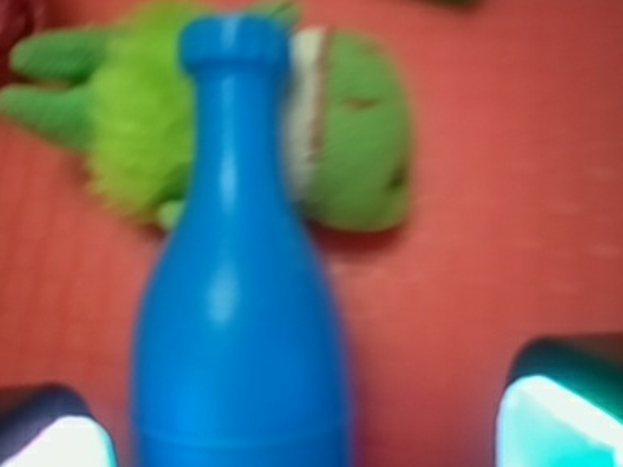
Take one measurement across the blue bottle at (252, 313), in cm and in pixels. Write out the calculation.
Actual span ≈ 2.7 cm
Edge pixels: (140, 316), (336, 311)
Apparent span = √((336 - 140)² + (316 - 311)²) = 196 px
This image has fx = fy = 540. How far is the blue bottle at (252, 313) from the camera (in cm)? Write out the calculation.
Distance = focal length · actual span / apparent span = 540 · 2.7 / 196 = 7.4 cm
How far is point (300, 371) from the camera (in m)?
0.070
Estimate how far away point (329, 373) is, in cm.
7.3
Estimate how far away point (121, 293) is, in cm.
11.4
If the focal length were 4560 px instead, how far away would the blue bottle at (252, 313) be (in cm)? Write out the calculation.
Distance = focal length · actual span / apparent span = 4560 · 2.7 / 196 = 62.8 cm
